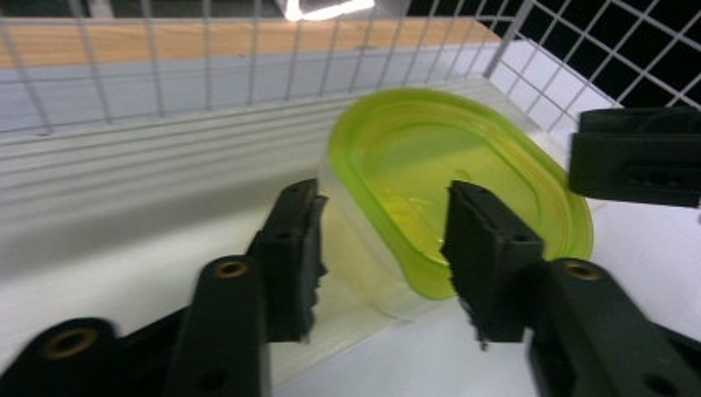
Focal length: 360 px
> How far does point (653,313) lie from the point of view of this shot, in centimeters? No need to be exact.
~23 cm
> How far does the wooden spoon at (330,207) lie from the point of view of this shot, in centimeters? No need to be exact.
I don't see a wooden spoon.
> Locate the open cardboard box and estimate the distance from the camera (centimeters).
I don't see any open cardboard box in this image.
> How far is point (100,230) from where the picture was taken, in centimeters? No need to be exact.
~15 cm
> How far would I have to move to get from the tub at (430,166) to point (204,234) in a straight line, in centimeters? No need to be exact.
~11 cm
